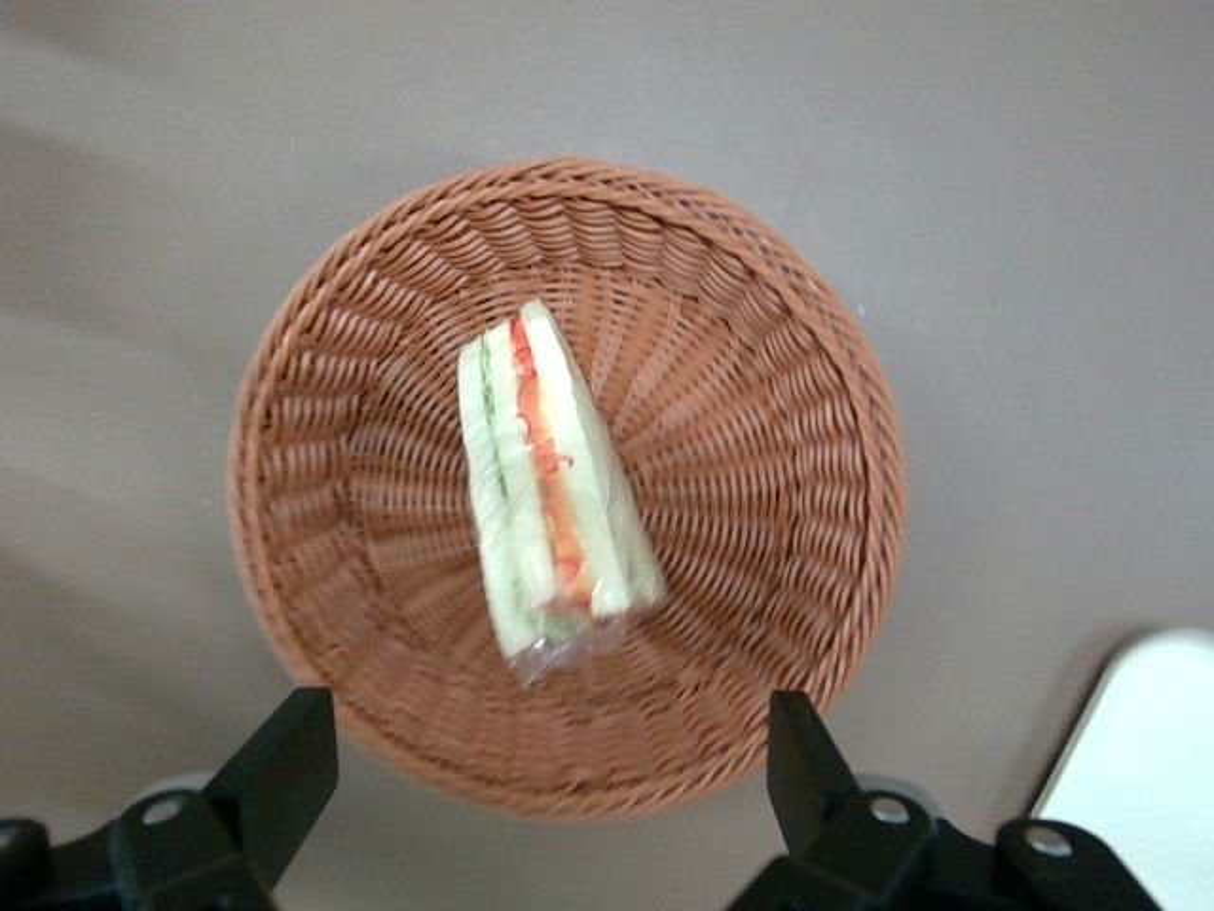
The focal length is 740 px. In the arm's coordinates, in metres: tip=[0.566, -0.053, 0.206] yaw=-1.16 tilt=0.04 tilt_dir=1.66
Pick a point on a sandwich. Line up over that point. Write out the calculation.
Sandwich: at (551, 494)
Going straight down, the gripper lands at: (584, 583)
Gap right in the picture ~ -0.013 m
Gap up in the picture ~ 0.025 m
Picture right, in the arm's axes = (cos(yaw), sin(yaw)) = (cos(-1.16), sin(-1.16)) = (0.399, -0.917)
Picture up, in the arm's axes = (-sin(yaw), cos(yaw)) = (0.917, 0.399)
Move = gap right * picture right + gap up * picture up = -0.013 * (0.399, -0.917) + 0.025 * (0.917, 0.399) = (0.018, 0.022) m
Target = tip + move = (0.566, -0.053) + (0.018, 0.022) = (0.584, -0.031) m
Distance to move = sqrt(0.018**2 + 0.022**2) = 0.028 m
Lined up to begin with (within 0.02 m)? 0.028 >= 0.02, so no
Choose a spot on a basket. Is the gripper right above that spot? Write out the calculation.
Basket: at (759, 399)
Going straight down, the gripper lands at: (584, 583)
Gap right in the picture ~ 0.076 m
Gap up in the picture ~ 0.053 m
Picture right, in the arm's axes = (cos(yaw), sin(yaw)) = (cos(-1.16), sin(-1.16)) = (0.399, -0.917)
Picture up, in the arm's axes = (-sin(yaw), cos(yaw)) = (0.917, 0.399)
Move = gap right * picture right + gap up * picture up = 0.076 * (0.399, -0.917) + 0.053 * (0.917, 0.399) = (0.079, -0.049) m
Target = tip + move = (0.566, -0.053) + (0.079, -0.049) = (0.645, -0.102) m
Distance to move = sqrt(0.079**2 + (-0.049)**2) = 0.093 m
Lined up (within 0.02 m)? 0.093 >= 0.02, so no
